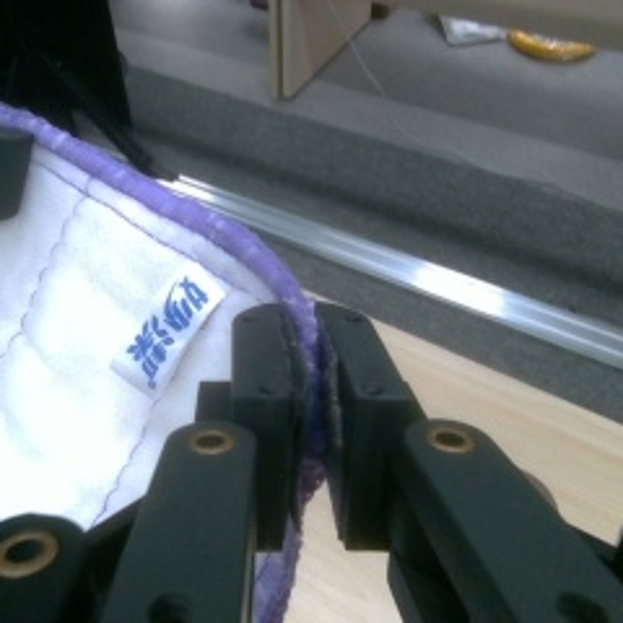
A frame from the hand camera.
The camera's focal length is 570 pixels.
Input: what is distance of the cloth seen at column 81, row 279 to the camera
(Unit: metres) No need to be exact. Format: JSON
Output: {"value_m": 0.13}
